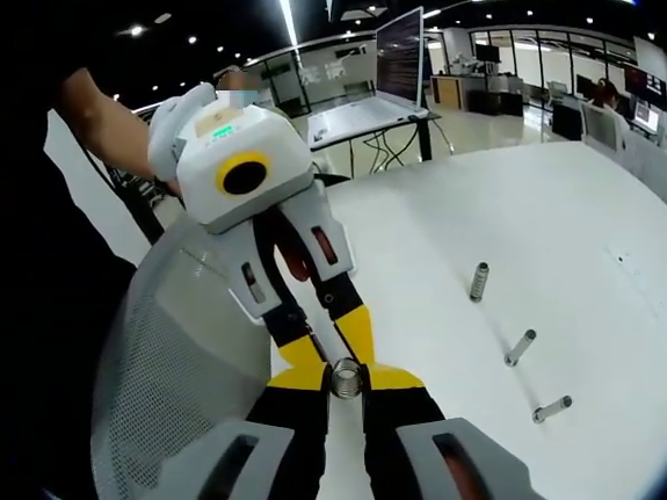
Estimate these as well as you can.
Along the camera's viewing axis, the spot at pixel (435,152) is 95 inches out.
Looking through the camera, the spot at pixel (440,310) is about 11 inches away.
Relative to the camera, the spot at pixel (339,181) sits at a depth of 44 inches.
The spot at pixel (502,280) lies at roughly 11 inches from the camera.
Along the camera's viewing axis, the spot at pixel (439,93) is 156 inches out.
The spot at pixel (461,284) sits 11 inches from the camera.
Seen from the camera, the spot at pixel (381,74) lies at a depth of 23 inches.
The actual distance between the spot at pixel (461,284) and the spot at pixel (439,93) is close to 209 inches.
